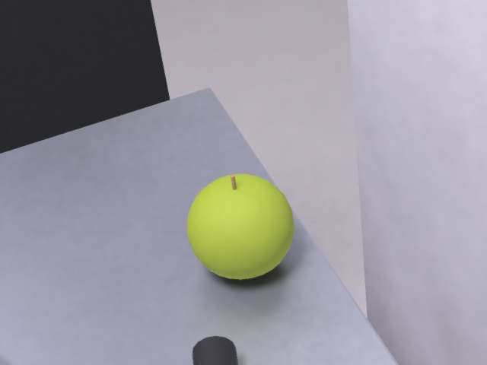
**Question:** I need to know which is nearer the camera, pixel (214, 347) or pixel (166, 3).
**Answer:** pixel (214, 347)

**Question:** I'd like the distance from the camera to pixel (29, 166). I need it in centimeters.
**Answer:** 78.0 centimeters

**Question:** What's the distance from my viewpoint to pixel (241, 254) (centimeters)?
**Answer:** 62.8 centimeters

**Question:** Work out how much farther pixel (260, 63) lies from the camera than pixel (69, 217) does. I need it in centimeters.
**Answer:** 162.3 centimeters

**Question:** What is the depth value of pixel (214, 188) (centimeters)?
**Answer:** 64.3 centimeters

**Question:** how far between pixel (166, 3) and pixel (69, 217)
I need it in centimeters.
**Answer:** 193.2 centimeters

